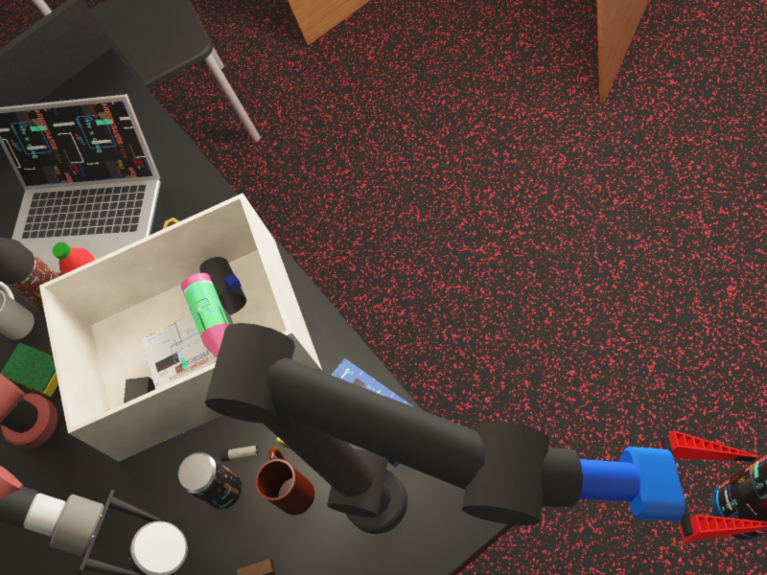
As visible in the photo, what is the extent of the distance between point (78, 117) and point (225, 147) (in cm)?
131.2

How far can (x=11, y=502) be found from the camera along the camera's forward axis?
1324mm

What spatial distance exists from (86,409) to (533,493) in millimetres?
951

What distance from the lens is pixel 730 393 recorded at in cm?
234.4

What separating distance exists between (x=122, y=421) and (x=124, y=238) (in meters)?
0.465

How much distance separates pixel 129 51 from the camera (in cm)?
275.2

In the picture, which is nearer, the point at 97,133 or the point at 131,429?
the point at 131,429

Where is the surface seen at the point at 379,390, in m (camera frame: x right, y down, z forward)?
(-0.007, 0.170, 1.492)

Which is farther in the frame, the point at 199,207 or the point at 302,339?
the point at 199,207

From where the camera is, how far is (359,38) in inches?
125.27

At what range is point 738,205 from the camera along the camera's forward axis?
8.438 feet

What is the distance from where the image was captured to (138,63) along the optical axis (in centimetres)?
271.9

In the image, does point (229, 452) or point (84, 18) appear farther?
point (84, 18)

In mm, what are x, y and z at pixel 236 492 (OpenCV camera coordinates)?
(-247, 343, 1513)

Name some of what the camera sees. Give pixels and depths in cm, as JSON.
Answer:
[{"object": "mug", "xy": [280, 482], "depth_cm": 150.8}, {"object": "can", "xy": [157, 549], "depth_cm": 137.7}]

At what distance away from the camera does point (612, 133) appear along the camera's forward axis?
2.773 m

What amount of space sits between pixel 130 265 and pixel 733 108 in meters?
1.918

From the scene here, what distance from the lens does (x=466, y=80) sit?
9.813 feet
